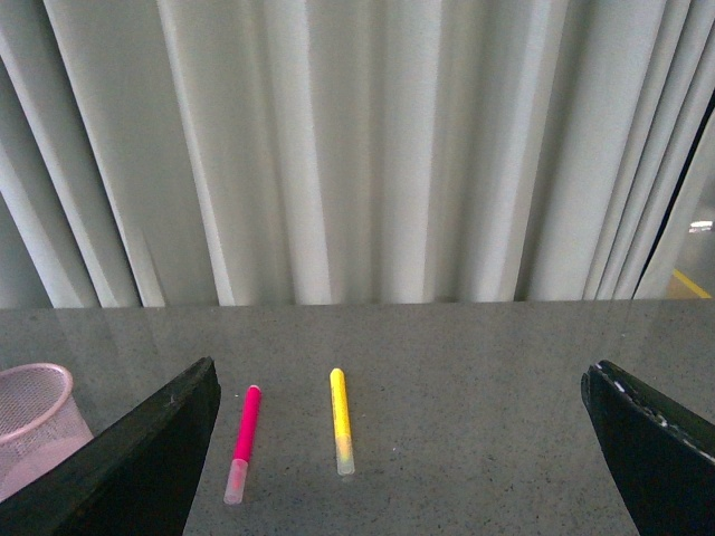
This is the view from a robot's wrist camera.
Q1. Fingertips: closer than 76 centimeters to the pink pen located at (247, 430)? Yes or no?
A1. Yes

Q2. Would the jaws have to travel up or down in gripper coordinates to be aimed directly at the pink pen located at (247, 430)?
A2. Down

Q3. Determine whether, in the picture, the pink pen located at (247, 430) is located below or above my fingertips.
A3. Below

